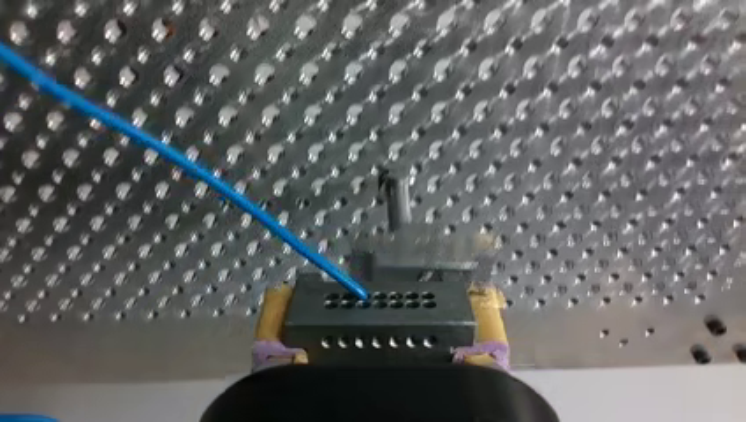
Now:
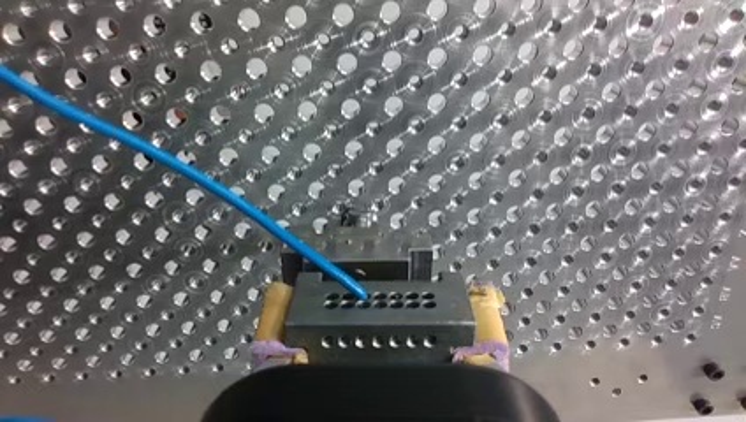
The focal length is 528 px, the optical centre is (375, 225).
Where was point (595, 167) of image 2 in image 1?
[637, 139]
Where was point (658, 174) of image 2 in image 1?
[698, 148]
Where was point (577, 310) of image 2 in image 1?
[598, 270]
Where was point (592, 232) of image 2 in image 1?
[622, 201]
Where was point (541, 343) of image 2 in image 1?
[558, 299]
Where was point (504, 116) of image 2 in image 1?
[552, 86]
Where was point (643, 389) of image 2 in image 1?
[648, 340]
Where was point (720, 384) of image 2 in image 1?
[721, 338]
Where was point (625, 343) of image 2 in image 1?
[638, 301]
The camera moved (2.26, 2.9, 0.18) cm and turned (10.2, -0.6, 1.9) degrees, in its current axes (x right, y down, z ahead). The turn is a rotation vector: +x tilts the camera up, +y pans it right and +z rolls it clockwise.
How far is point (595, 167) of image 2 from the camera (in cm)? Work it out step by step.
Match in image 1: (637, 139)
Lens distortion: small
With the camera's turn undone = (637, 139) rotated by (-10.2, 0.6, -1.9) degrees = (639, 225)
Parallax in y = 225 - 167 = 58 px
Pixels from centre = 225 - 225 = 0 px
Depth = (focal length × move down - pixels from centre × move ahead) / parallax = (528 × 2.9 - 0 × 0.18) / 58 = (1531.2 - 0) / 58 = 1531.2 / 58 = 26.4 cm
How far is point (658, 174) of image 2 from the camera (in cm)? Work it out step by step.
Match in image 1: (698, 148)
Lens distortion: small
With the camera's turn undone = (698, 148) rotated by (-10.2, 0.6, -1.9) degrees = (701, 232)
Parallax in y = 232 - 174 = 58 px
Pixels from centre = 232 - 225 = 7 px
Depth = (focal length × move down - pixels from centre × move ahead) / parallax = (528 × 2.9 - 7 × 0.18) / 58 = (1531.2 - 1.26) / 58 = 1529.94 / 58 = 26.4 cm
